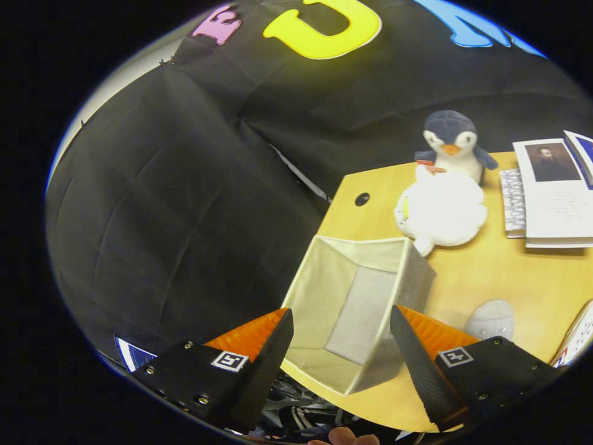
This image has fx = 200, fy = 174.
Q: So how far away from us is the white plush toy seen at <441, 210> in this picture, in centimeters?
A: 27.0 centimeters
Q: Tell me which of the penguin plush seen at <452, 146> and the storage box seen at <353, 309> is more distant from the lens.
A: The storage box
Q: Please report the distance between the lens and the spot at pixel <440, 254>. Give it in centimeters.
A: 32.0 centimeters
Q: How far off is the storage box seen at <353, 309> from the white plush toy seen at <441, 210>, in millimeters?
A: 292 millimeters
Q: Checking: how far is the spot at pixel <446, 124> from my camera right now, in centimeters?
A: 23.2 centimeters
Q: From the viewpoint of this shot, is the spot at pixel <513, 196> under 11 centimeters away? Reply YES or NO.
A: NO
